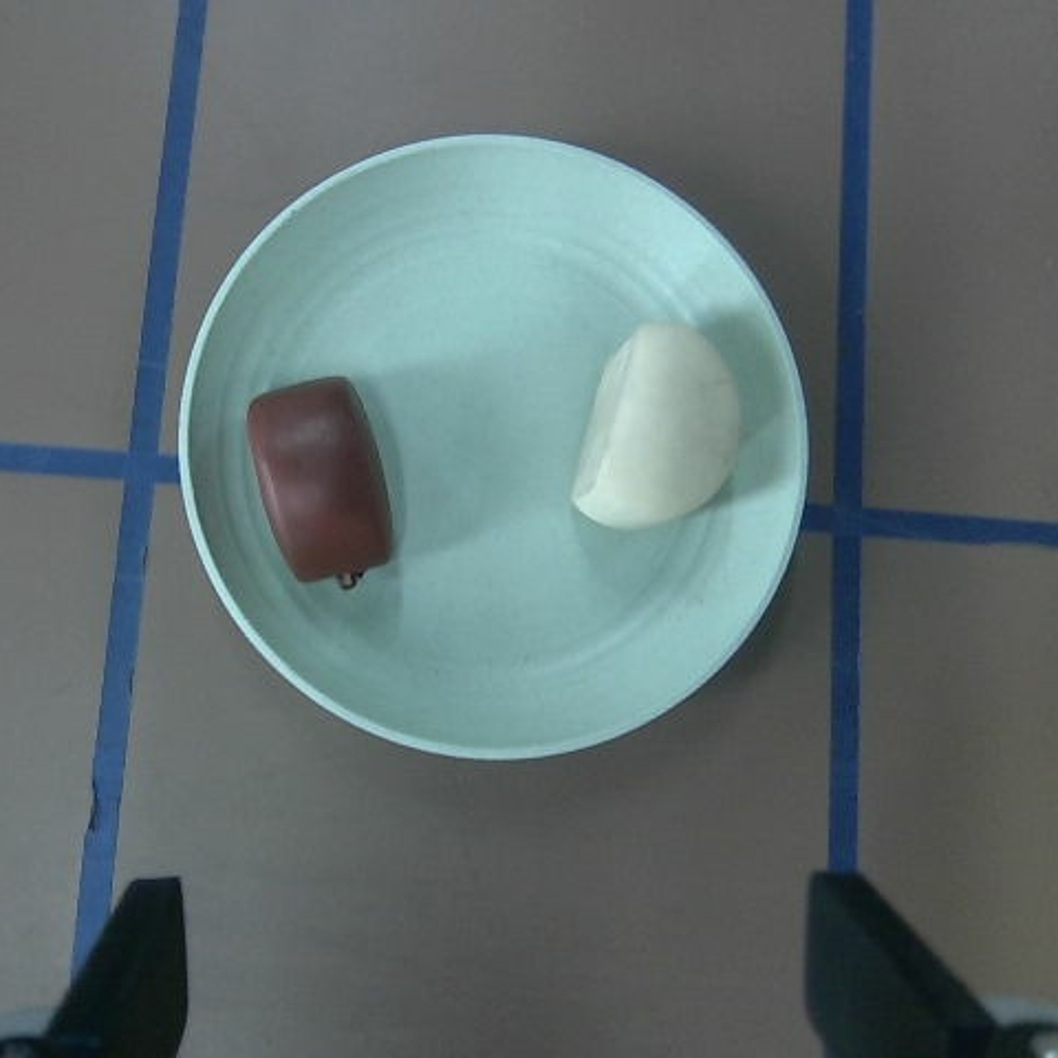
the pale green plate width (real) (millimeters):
197
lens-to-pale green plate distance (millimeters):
349
